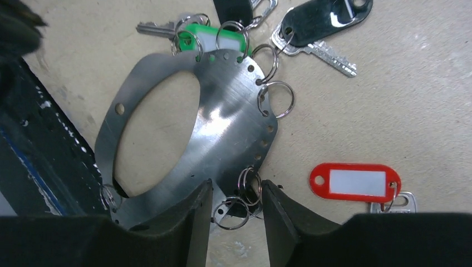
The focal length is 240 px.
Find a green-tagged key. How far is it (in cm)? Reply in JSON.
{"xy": [231, 41], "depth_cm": 14.9}
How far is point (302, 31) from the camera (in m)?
0.14
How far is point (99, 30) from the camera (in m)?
0.18
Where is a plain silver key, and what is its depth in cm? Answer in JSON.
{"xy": [316, 48], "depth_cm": 13.8}
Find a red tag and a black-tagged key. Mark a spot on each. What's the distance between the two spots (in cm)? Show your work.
Red tag: at (356, 182), depth ≈ 14.0 cm
Black-tagged key: at (320, 18), depth ≈ 13.4 cm
Offset across the image ≈ 9.5 cm
Depth offset = 14.0 − 13.4 = 0.6 cm
Straight-line distance = √(offset across the image² + depth offset²) = √(9.5² + 0.6²) = 9.5 cm
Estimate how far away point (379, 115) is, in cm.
13.4
